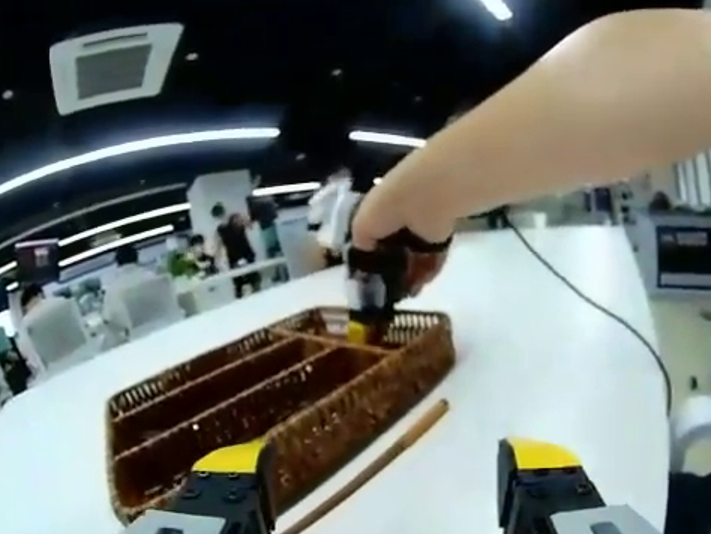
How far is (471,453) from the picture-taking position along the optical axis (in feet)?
0.587

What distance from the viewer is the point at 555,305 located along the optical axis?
40.7cm

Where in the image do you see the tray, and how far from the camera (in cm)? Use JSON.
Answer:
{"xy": [234, 428], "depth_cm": 23.2}

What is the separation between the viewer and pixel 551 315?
1.222ft

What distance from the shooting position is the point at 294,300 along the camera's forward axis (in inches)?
33.09

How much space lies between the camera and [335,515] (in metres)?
0.149

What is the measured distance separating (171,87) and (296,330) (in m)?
2.594

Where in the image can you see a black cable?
(603,309)

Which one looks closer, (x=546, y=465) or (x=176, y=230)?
(x=546, y=465)

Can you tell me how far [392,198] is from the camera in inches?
10.72

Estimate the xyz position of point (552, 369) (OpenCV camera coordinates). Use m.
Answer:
(0.189, 0.093, 0.250)

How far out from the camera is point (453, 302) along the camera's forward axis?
0.534 meters

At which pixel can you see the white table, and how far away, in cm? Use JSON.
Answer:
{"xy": [518, 345], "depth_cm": 31.8}

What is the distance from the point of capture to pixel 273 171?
3.968 m

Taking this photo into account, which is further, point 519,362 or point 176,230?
point 176,230

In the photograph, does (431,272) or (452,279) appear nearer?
(431,272)

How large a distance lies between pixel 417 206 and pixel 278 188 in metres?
3.990

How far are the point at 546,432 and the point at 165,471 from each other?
29.6 centimetres

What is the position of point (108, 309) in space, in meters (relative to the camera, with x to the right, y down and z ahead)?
(-1.753, 0.228, 1.737)

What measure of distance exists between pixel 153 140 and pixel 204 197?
1.261m
